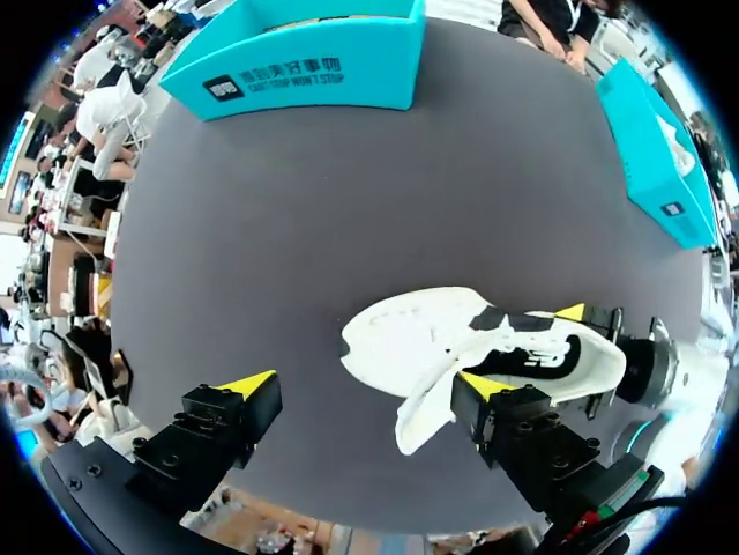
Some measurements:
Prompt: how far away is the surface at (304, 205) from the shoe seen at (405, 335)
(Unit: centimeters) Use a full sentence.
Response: The direct distance between the shoe seen at (405, 335) and the surface at (304, 205) works out to 18.7 cm.

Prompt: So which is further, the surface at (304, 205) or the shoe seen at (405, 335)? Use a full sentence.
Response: Of the surface at (304, 205) and the shoe seen at (405, 335), the more distant from the viewpoint is the surface at (304, 205).

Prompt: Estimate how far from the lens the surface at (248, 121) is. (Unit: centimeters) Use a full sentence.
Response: Along the camera's viewing axis, the surface at (248, 121) is 28.4 cm out.

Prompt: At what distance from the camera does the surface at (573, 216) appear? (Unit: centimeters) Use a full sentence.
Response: From the lens, the surface at (573, 216) is about 23.4 cm away.

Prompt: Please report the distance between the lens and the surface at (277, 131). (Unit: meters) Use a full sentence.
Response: From the lens, the surface at (277, 131) is about 0.278 m away.

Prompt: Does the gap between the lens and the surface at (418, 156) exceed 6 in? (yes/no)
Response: Yes.

